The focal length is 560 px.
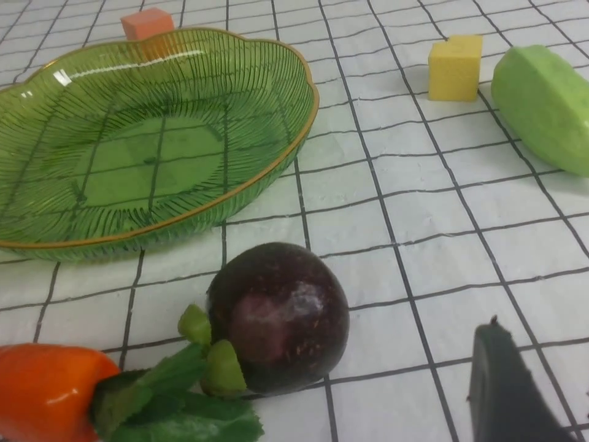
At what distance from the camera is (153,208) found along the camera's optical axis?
365mm

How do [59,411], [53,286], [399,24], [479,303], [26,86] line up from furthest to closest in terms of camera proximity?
[399,24] > [26,86] > [53,286] > [479,303] > [59,411]

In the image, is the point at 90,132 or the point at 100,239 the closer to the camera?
the point at 100,239

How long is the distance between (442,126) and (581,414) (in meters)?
0.219

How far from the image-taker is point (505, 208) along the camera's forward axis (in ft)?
1.029

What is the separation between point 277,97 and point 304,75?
3.7 centimetres

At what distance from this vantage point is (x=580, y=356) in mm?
238

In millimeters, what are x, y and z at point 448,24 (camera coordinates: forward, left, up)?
(495, -138, 176)

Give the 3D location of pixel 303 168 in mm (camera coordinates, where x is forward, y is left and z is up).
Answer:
(371, -6, 35)

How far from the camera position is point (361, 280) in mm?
291

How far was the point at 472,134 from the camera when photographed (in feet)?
1.218

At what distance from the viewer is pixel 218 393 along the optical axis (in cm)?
22.7

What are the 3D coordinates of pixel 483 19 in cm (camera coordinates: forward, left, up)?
(49.1, -16.9, 18.0)

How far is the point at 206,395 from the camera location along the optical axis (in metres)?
0.240

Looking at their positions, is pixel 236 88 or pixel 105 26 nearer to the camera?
pixel 236 88

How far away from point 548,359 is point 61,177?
333 mm

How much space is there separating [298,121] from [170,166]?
0.316 feet

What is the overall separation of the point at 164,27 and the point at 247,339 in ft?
1.178

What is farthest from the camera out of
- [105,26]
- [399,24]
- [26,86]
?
[105,26]

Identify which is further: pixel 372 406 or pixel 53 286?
pixel 53 286

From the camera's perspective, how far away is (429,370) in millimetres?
246

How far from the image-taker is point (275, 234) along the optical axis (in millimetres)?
328

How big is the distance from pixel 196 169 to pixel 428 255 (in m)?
0.177
